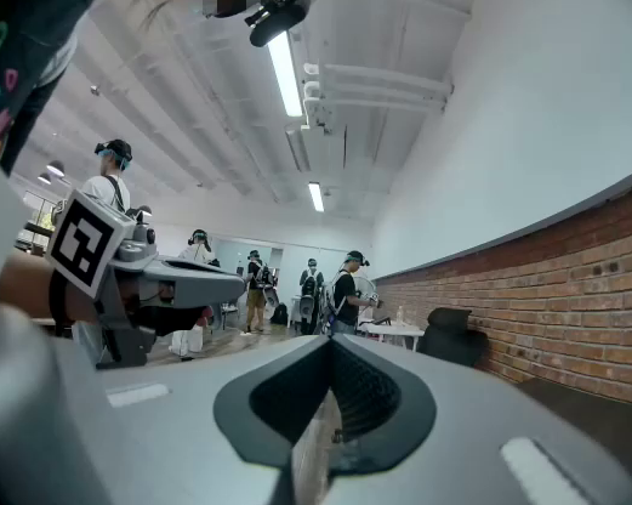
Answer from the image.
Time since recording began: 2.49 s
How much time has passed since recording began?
2.49 s
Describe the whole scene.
A hand-held gripper with dark jaws fills the bottom of the view, and another grey device with a black-and-white square marker is at the left. Several people wearing headgear stand in a large room with a white ceiling and strip lights. A brick wall with a white upper part runs along the right side, with a black chair and a white table near it.
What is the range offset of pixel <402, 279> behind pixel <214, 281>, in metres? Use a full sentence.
Pixel <402, 279> is farther from the camera than pixel <214, 281> by 2.34 meters.
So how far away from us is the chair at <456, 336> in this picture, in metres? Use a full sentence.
From where the picture was taken, the chair at <456, 336> is about 0.92 meters away.
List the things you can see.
Gripper jaws, square marker, people, headgear, brick wall, ceiling lights, white table, black chair
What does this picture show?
It shows a view from a gripper in a bright room where several people are standing around wearing gear on their heads.
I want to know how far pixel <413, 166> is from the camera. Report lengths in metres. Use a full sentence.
In camera coordinates, pixel <413, 166> has a depth of 2.05 meters.
